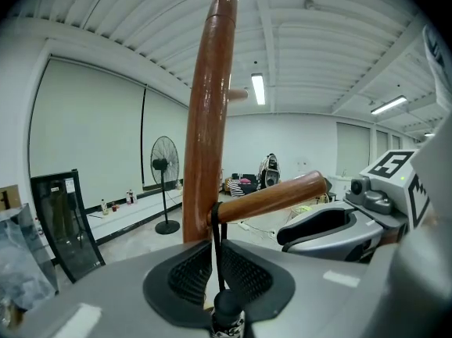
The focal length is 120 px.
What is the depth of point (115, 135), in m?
1.355
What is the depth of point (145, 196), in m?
2.029
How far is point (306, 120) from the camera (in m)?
2.665
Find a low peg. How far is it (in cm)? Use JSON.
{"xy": [272, 197], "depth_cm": 8.8}
